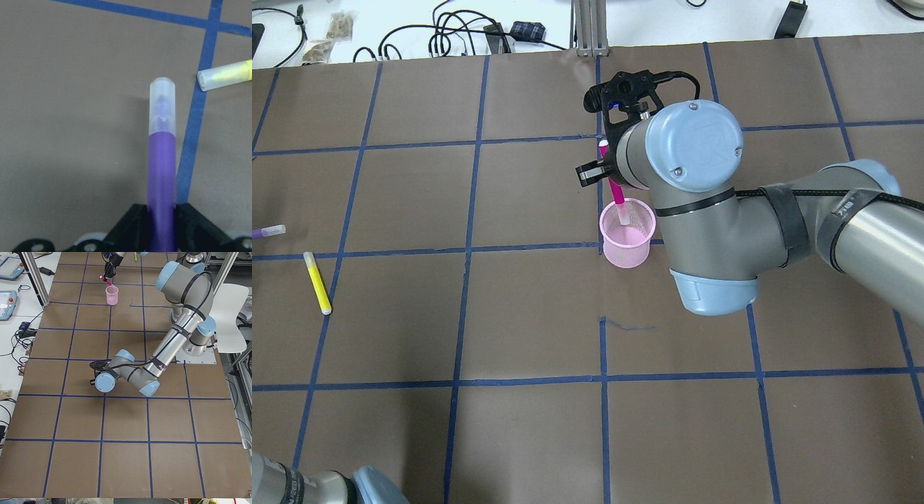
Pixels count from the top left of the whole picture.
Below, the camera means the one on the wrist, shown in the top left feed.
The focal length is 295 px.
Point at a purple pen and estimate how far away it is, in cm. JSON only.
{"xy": [162, 168], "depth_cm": 15.7}
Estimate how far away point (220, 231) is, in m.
0.12
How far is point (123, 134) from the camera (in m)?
0.21
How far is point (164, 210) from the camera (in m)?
0.15
